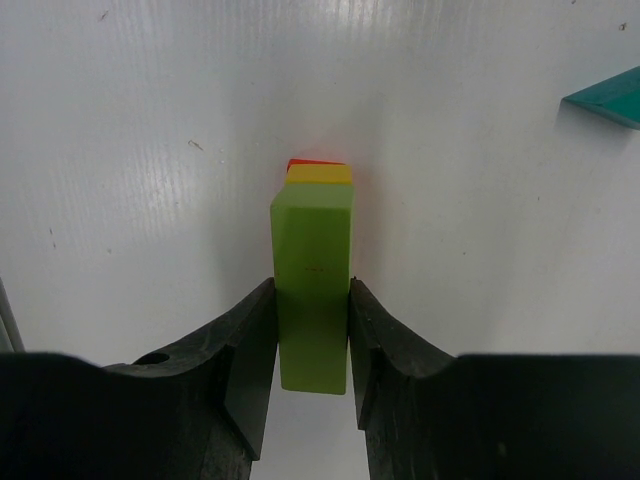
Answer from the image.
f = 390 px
1. After a horizontal flip of the picture, which one should I tell a viewer is the leftmost, the lime-green block at [310, 212] or the teal block at [612, 99]?
the teal block
2. With a barrier placed midway between the teal block at [612, 99] and the lime-green block at [310, 212], which side of it in the image, right or left, would the arm reach to grab the lime-green block at [310, 212]?
left
